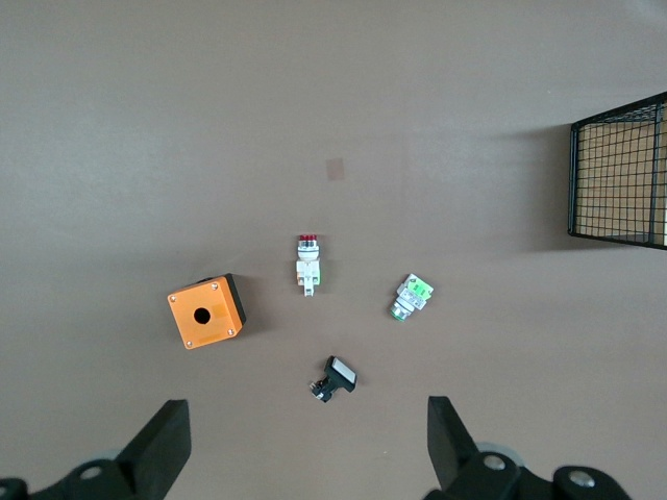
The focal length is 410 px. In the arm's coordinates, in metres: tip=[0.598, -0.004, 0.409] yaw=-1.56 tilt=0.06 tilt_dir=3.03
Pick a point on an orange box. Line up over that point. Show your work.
Orange box: at (206, 309)
Where the gripper would land: (331, 256)
Offset right in the image ~ -0.165 m
Offset up in the image ~ -0.060 m
Image right, in the arm's axes = (cos(yaw), sin(yaw)) = (cos(-1.56), sin(-1.56)) = (0.011, -1.000)
Image up, in the arm's axes = (-sin(yaw), cos(yaw)) = (1.000, 0.011)
Move = offset right * image right + offset up * image up = -0.165 * (0.011, -1.000) + (-0.060) * (1.000, 0.011) = (-0.062, 0.164) m
New position = tip + move = (0.598, -0.004) + (-0.062, 0.164) = (0.536, 0.160) m
Length of the move = sqrt((-0.062)**2 + 0.164**2) = 0.175 m
Lined up already (within 0.02 m)? 0.175 >= 0.02, so no
